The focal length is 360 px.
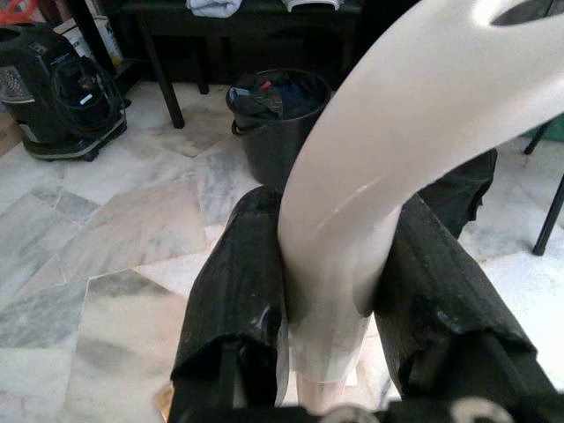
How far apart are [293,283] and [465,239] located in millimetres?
1005

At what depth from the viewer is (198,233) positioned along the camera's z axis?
102.2 cm

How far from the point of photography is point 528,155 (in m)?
1.153

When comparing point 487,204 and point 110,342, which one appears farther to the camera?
point 487,204

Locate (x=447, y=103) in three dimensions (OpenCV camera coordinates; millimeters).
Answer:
(29, -18, 62)

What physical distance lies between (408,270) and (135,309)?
3.072ft

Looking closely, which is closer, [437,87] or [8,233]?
[437,87]

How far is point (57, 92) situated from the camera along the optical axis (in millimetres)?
1109

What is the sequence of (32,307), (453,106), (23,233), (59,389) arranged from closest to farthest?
(453,106)
(59,389)
(32,307)
(23,233)

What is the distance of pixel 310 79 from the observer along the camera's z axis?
40.07 inches

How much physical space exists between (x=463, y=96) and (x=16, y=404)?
1023 mm

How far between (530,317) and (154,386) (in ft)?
2.753

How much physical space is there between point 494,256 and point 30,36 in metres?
1.454

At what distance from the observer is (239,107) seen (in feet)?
3.192

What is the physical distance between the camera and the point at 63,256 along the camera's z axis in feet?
3.279

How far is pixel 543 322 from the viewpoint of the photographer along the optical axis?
78.5cm

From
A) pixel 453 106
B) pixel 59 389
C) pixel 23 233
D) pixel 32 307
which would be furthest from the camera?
pixel 23 233

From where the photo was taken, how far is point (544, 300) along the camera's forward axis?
2.684 feet

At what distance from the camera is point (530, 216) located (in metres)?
0.982

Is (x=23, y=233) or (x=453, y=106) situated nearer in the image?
(x=453, y=106)

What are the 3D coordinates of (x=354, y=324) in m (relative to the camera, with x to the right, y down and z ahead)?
(0.016, 0.027, 0.080)

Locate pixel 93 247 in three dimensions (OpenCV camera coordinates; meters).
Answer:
(-0.538, 0.120, 1.015)
